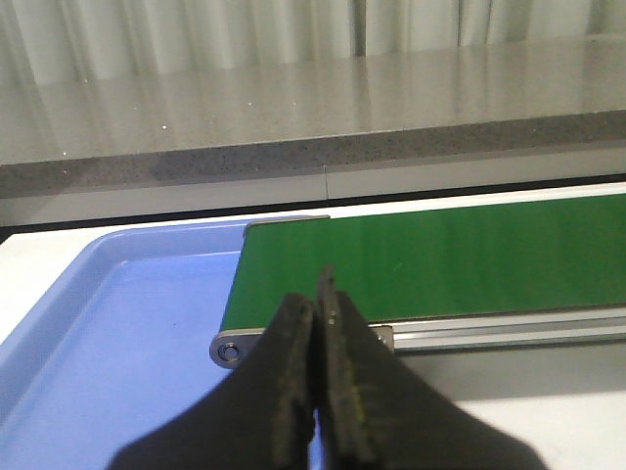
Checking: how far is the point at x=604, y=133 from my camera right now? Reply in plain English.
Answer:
The range from the camera to the point at x=604, y=133 is 569 mm.
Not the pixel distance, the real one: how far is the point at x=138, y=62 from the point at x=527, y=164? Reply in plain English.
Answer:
Straight-line distance, the point at x=138, y=62 to the point at x=527, y=164: 854 mm.
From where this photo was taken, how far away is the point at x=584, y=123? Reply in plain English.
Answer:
The depth of the point at x=584, y=123 is 564 mm.
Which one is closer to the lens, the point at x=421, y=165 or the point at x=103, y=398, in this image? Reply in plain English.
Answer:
Of the point at x=421, y=165 and the point at x=103, y=398, the lower depth value goes to the point at x=103, y=398.
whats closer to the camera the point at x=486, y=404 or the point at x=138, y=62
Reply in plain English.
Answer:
Of the point at x=486, y=404 and the point at x=138, y=62, the lower depth value goes to the point at x=486, y=404.
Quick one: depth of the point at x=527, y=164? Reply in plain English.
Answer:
In this image, the depth of the point at x=527, y=164 is roughly 587 mm.
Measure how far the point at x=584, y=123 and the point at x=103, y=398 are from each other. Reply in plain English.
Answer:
Going straight from the point at x=584, y=123 to the point at x=103, y=398 covers 564 mm.
